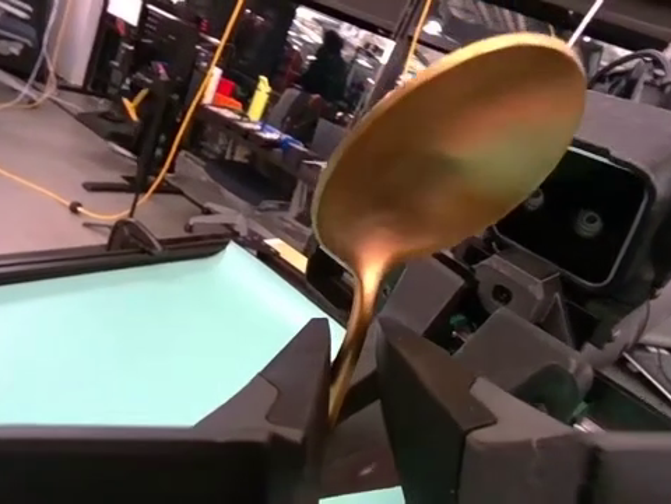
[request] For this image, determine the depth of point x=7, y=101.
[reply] 3.316 meters or so.
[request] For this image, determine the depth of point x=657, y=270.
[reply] 0.150 meters or so.
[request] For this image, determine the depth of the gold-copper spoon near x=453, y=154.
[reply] 0.106 meters or so.
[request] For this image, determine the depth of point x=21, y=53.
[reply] 3.428 meters or so.
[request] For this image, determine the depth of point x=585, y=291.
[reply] 0.151 meters or so.
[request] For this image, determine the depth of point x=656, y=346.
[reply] 0.932 meters or so.
